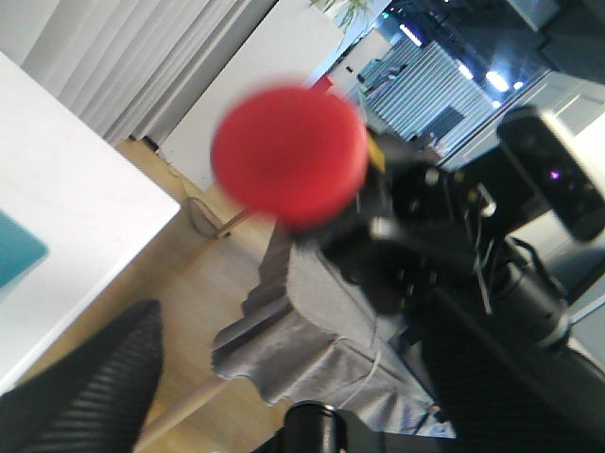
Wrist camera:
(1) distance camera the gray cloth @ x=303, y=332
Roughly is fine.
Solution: 1005 mm
